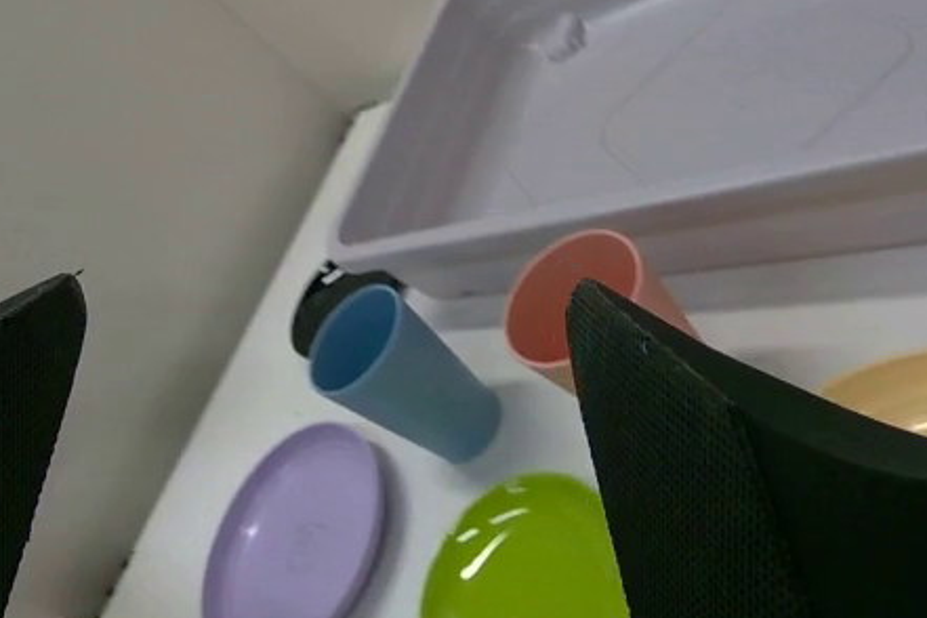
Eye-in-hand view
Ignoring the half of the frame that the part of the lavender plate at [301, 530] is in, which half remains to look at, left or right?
Right
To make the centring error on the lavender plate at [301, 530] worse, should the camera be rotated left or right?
Right
